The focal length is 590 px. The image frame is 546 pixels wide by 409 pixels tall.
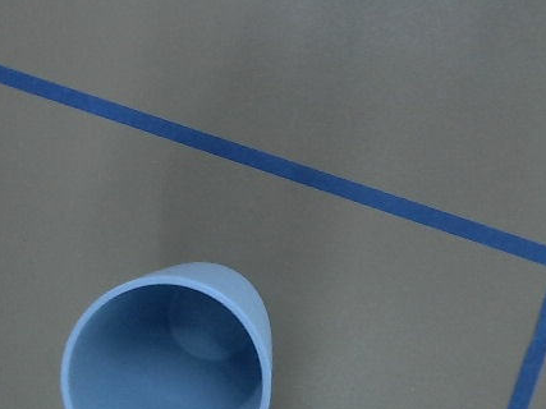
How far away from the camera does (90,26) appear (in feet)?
1.081

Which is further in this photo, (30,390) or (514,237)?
(30,390)

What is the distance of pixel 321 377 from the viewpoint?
0.331 m

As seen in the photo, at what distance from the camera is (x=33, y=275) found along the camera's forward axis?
0.339 m

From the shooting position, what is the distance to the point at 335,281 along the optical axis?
0.328 m

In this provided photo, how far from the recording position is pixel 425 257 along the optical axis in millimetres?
323

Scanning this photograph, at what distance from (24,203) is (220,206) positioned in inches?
4.47

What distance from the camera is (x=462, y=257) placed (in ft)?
1.056

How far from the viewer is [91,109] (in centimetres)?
33.2

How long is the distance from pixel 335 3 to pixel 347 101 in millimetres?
55

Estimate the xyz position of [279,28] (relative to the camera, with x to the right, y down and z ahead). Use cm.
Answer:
(0.4, -9.8, 32.2)

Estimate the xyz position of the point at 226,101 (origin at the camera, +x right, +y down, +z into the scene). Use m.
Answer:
(-0.026, -0.058, 0.326)

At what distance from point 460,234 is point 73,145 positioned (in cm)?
22.1

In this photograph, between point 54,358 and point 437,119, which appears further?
point 54,358

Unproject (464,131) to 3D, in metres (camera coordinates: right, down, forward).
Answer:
(0.103, -0.040, 0.318)

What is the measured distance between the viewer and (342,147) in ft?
1.060

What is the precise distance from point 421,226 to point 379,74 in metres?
0.086

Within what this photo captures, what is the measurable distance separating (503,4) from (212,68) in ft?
0.528

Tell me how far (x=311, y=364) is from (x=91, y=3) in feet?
0.781

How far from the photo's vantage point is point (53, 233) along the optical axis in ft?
1.106
